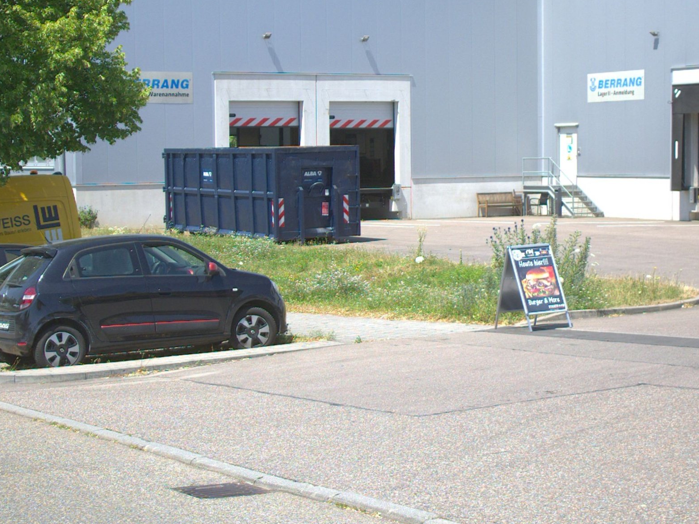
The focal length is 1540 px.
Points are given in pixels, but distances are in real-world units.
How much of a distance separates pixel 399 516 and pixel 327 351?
935cm

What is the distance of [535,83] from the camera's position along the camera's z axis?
56.6 metres

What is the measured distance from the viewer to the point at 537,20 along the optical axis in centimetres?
5658

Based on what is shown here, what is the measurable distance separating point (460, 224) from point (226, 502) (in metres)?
37.1

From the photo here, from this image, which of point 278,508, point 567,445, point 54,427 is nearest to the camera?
point 278,508

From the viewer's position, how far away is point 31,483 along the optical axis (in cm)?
1014

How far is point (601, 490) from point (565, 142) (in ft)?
160

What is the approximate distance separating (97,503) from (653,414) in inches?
184

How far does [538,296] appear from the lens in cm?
1863

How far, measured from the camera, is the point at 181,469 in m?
10.9

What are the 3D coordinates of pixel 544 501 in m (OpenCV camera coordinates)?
(1.10, 1.34, 8.68)

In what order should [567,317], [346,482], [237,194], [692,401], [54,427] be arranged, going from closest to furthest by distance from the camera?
1. [346,482]
2. [692,401]
3. [54,427]
4. [567,317]
5. [237,194]

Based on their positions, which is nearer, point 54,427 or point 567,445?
point 567,445

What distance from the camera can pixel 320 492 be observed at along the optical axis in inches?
374

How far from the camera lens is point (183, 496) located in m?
9.67

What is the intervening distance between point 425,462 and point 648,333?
8169 mm

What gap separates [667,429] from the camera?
11165 millimetres

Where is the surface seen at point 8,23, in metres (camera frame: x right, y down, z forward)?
(-5.08, -3.53, 22.77)

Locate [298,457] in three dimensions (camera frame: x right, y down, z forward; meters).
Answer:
(-0.36, 1.37, 10.81)

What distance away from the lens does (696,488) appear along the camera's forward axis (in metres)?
8.84

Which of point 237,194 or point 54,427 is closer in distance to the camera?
point 54,427

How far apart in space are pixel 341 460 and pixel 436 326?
1020cm

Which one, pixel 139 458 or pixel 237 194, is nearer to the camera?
pixel 139 458
